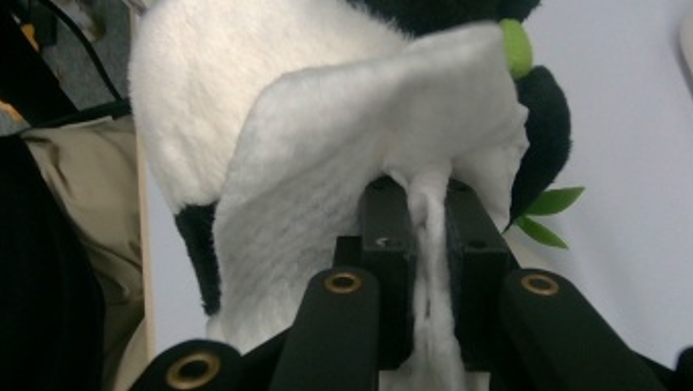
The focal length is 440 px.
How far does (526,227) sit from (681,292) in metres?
0.08

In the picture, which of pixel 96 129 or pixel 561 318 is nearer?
pixel 561 318

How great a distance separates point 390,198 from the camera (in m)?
0.09

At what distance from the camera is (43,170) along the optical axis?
364 millimetres

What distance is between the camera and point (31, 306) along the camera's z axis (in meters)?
0.31

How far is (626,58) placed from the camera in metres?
0.25

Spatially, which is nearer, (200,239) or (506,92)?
(506,92)

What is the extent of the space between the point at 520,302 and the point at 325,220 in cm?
4.6

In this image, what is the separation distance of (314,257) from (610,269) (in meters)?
0.18

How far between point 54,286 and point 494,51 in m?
0.34

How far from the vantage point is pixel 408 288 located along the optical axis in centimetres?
7.7

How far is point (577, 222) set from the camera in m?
0.22

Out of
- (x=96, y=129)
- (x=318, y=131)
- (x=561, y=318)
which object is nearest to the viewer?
(x=561, y=318)

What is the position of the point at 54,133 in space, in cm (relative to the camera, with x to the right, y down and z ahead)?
(-24.6, -5.3, 38.4)

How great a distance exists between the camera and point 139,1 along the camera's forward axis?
11.69 inches

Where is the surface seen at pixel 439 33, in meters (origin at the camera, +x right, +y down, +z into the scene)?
(0.021, -0.036, 0.095)

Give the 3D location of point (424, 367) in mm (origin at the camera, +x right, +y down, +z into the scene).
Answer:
(14, 31, 80)

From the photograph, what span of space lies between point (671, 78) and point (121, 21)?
1271 millimetres

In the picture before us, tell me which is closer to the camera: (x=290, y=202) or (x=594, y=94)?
(x=290, y=202)

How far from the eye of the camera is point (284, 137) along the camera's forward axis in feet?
0.28

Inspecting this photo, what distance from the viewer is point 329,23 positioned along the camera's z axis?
0.11 meters

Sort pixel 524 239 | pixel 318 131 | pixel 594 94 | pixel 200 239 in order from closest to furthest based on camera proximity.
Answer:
pixel 318 131, pixel 200 239, pixel 524 239, pixel 594 94
